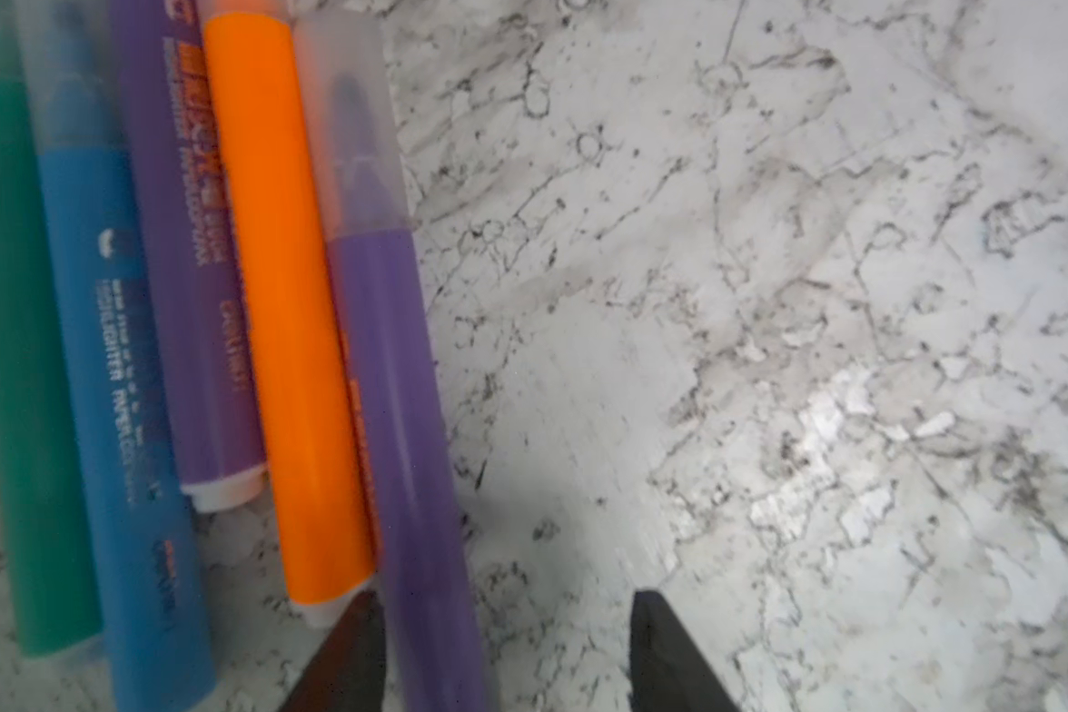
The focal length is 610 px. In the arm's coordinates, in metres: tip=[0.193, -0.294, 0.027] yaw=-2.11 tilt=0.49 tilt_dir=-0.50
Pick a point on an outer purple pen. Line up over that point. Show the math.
Outer purple pen: at (410, 454)
Spot straight below the gripper: (503, 563)
Offset right in the image: about -0.015 m
Offset up in the image: about 0.023 m
Image right, in the arm's axes = (cos(yaw), sin(yaw)) = (cos(-2.11), sin(-2.11)) = (-0.513, -0.858)
Image up, in the arm's axes = (-sin(yaw), cos(yaw)) = (0.858, -0.513)
Move = offset right * image right + offset up * image up = -0.015 * (-0.513, -0.858) + 0.023 * (0.858, -0.513) = (0.027, 0.001) m
New position = tip + move = (0.193, -0.294) + (0.027, 0.001) = (0.220, -0.293) m
Distance to move = sqrt(0.027^2 + 0.001^2) = 0.027 m
Lined up to begin with (within 0.02 m)? 0.027 >= 0.02, so no
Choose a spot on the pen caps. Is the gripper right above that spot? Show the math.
Pen caps: at (352, 124)
Spot straight below the gripper: (503, 563)
Offset right in the image: about -0.026 m
Offset up in the image: about 0.077 m
Image right, in the arm's axes = (cos(yaw), sin(yaw)) = (cos(-2.11), sin(-2.11)) = (-0.513, -0.858)
Image up, in the arm's axes = (-sin(yaw), cos(yaw)) = (0.858, -0.513)
Move = offset right * image right + offset up * image up = -0.026 * (-0.513, -0.858) + 0.077 * (0.858, -0.513) = (0.079, -0.017) m
New position = tip + move = (0.193, -0.294) + (0.079, -0.017) = (0.272, -0.311) m
Distance to move = sqrt(0.079^2 + (-0.017)^2) = 0.081 m
Lined up (within 0.02 m)? 0.081 >= 0.02, so no
